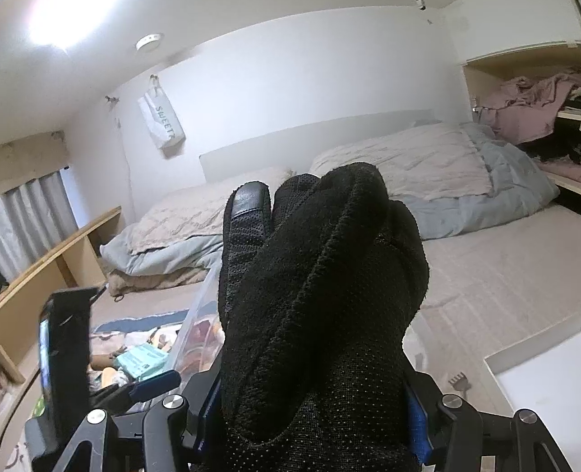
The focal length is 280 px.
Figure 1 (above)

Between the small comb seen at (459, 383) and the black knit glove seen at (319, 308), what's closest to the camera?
the black knit glove
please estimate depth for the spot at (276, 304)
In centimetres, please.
9 cm
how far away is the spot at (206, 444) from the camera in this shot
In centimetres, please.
6 cm
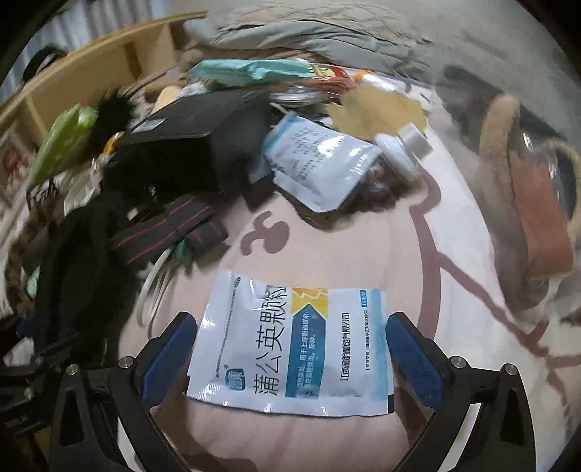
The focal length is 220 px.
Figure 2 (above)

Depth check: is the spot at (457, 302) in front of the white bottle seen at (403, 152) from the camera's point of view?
yes
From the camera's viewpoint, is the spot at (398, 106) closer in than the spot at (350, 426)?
no
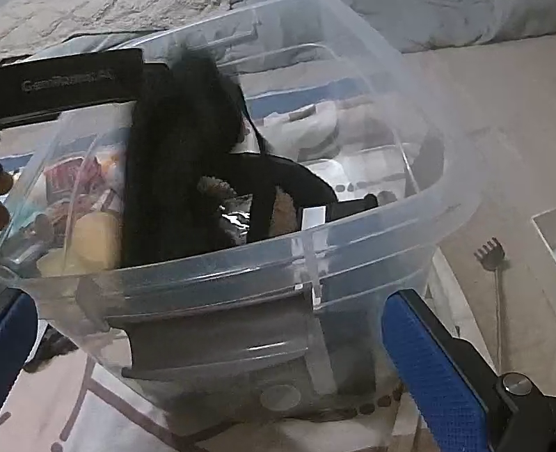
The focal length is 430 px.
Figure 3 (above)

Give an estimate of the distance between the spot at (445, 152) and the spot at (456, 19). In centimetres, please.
72 cm
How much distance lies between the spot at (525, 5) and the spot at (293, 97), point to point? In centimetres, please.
53 cm
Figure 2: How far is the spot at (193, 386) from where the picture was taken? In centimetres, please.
9 cm
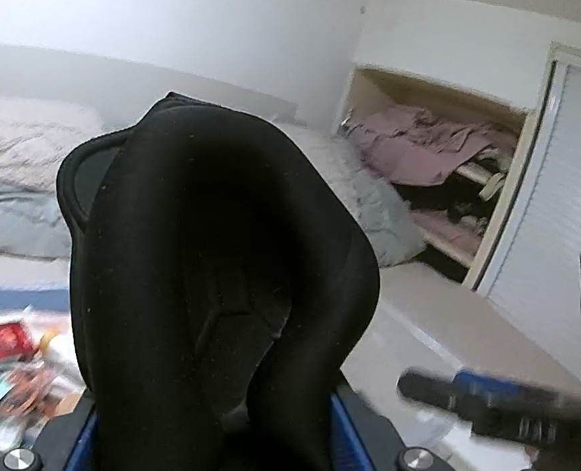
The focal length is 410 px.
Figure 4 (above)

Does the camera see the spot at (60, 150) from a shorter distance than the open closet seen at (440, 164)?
yes
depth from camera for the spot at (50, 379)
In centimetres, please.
41 cm
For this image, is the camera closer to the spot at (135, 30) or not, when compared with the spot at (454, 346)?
no
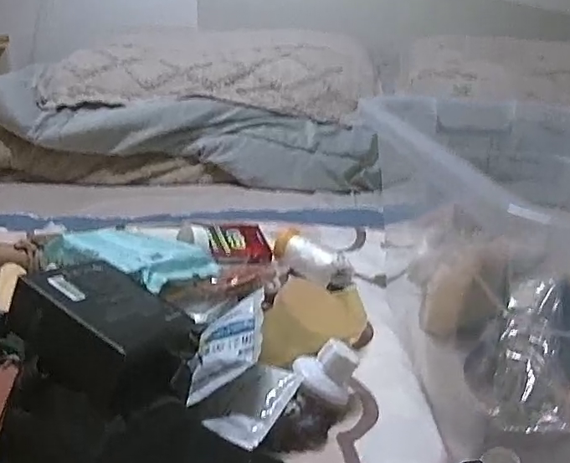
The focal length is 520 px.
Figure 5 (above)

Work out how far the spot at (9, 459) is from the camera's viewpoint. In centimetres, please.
28 cm
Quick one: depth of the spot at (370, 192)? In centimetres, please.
91 cm
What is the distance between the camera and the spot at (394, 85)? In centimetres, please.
99 cm
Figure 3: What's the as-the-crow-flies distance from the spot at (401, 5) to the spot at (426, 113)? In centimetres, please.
69 cm
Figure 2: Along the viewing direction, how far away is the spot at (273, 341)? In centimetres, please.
10 cm
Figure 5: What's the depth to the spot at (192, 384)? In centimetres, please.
34 cm
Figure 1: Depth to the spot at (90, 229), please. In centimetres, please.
111 cm
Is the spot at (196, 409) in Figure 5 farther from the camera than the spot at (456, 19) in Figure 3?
no
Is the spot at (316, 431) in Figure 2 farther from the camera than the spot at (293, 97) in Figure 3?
no
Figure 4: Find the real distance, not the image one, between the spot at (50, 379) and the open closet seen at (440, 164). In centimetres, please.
130 cm
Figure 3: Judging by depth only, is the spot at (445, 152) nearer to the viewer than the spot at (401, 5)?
yes
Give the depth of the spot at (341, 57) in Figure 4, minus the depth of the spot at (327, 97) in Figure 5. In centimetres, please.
67 cm
